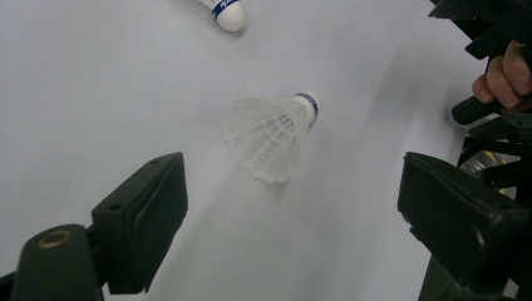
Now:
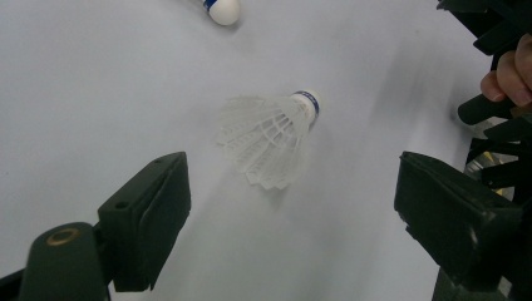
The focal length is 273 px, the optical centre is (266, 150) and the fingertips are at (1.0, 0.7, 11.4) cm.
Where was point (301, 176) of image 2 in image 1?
[301, 171]
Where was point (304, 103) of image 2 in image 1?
[304, 104]
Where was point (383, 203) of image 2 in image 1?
[380, 198]
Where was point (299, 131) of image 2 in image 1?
[300, 130]
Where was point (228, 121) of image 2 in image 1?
[234, 120]
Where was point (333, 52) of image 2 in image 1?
[332, 55]
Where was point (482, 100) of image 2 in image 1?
[475, 102]
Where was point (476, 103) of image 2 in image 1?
[469, 104]
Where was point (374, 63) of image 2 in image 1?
[372, 66]
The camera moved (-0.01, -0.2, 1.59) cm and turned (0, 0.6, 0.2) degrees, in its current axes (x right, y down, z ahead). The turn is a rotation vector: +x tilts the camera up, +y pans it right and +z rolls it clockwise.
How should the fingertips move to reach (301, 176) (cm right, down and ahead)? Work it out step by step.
In image 1: (301, 171)
Lens distortion: small
With the camera's turn undone = (301, 171) rotated by (0, -0.6, -0.2) degrees = (298, 171)
Parallax in y = 171 - 176 = -5 px, too small to triangulate
Estimated depth ≈ 20.2 cm
Right of the camera = (x - centre x) × depth / focal length = (301 - 266) × 20.2 / 273 = 2.6 cm
Down from the camera = (y - centre y) × depth / focal length = (176 - 150) × 20.2 / 273 = 1.9 cm
From the fingertips = (right, down, depth) - fingertips = (2.6, 1.9, 20.2) - (1.0, 0.7, 11.4) = (1.6, 1.2, 8.8) cm
If I closed now, would that point be between the fingertips? no
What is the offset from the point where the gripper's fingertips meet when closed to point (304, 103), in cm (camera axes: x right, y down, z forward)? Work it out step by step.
In image 1: (304, 104)
Lens distortion: small
With the camera's turn undone = (304, 104) rotated by (0, -0.6, -0.2) degrees = (301, 104)
Parallax in x = 301 - 304 = -3 px, too small to triangulate
Estimated depth ≈ 18.8 cm
Right of the camera = (x - centre x) × depth / focal length = (304 - 266) × 18.8 / 273 = 2.6 cm
Down from the camera = (y - centre y) × depth / focal length = (103 - 150) × 18.8 / 273 = -3.2 cm
From the fingertips = (right, down, depth) - fingertips = (2.6, -3.2, 18.8) - (1.0, 0.7, 11.4) = (1.6, -3.9, 7.4) cm
If I closed now, would that point be between the fingertips? no
